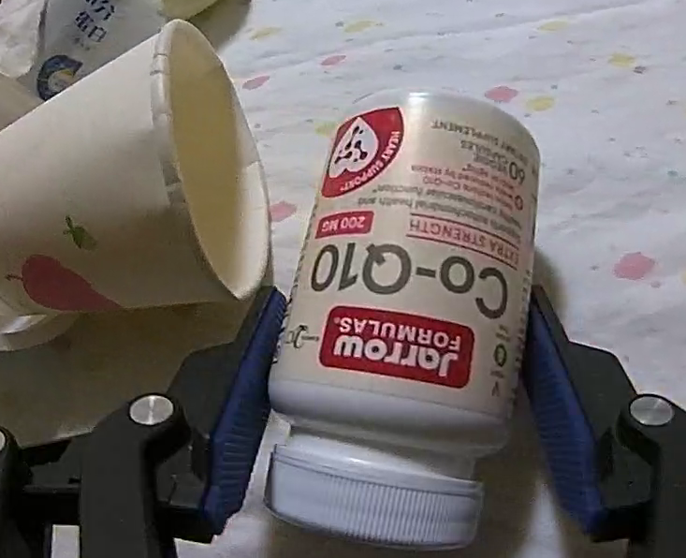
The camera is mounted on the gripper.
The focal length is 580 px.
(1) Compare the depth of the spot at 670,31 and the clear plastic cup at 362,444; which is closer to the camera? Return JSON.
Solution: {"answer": null}
(2) Checking: how far is the spot at 384,477 from my camera right now? Report lengths in inches. A rough figure will do. Return JSON.
Solution: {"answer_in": 3}
